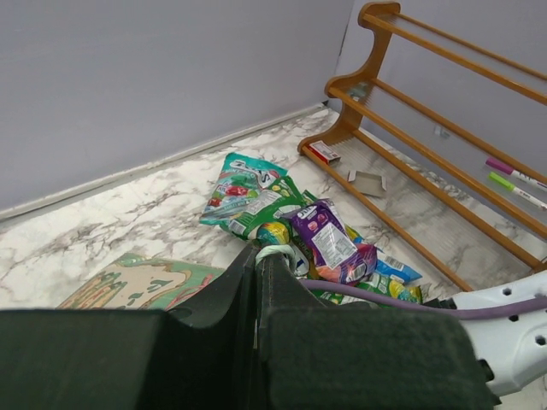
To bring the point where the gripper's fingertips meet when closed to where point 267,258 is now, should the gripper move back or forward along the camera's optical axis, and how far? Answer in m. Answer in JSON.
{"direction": "back", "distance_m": 0.028}

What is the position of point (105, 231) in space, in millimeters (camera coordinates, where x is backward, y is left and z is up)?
(-546, 280, -35)

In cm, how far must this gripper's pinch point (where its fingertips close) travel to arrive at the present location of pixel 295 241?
36.0

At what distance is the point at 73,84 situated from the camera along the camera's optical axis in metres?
0.505

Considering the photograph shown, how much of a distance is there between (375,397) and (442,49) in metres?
0.609

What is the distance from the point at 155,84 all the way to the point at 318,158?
1.153 ft

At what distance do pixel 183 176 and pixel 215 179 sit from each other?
6.4cm

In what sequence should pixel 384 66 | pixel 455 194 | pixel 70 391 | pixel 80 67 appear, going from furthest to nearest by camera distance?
pixel 384 66 → pixel 455 194 → pixel 80 67 → pixel 70 391

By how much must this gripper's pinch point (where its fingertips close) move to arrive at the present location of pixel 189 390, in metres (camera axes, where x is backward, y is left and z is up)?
(0.107, 0.004, -0.005)

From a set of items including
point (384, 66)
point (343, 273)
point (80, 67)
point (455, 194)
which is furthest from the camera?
point (384, 66)

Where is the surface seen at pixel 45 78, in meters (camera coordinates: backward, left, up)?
(-0.476, 0.332, 0.189)

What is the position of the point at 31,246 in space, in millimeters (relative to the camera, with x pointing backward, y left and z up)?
(-506, 375, -56)

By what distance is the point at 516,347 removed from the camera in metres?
0.209

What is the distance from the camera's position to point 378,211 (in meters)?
0.632

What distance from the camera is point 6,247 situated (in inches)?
19.67

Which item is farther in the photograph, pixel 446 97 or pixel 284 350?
pixel 446 97

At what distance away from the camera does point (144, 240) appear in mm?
543

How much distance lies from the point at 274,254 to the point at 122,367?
98 millimetres

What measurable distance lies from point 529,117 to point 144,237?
2.450 feet

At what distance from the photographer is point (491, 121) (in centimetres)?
69.3

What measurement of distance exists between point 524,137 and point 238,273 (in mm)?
769

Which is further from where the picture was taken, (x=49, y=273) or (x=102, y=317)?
(x=49, y=273)

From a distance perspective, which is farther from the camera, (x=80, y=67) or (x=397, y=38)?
(x=397, y=38)

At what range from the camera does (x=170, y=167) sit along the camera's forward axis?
2.219 ft

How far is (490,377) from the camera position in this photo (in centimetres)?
21.1

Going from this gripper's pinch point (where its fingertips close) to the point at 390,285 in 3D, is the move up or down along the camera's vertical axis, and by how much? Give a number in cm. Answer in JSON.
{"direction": "down", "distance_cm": 9.2}

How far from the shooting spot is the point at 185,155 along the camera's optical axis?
2.337 ft
